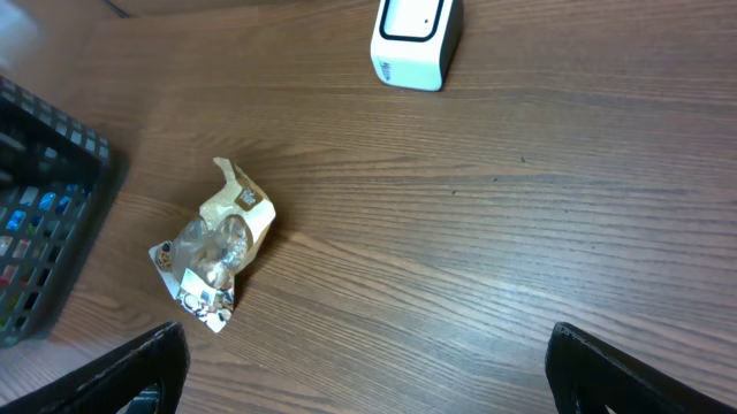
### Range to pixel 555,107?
40.4cm

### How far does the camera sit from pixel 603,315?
32.9cm

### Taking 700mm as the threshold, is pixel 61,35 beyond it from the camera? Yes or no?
Yes

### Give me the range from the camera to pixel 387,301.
40.5cm

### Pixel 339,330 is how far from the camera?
41.5cm

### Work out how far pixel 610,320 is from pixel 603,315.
0.6cm

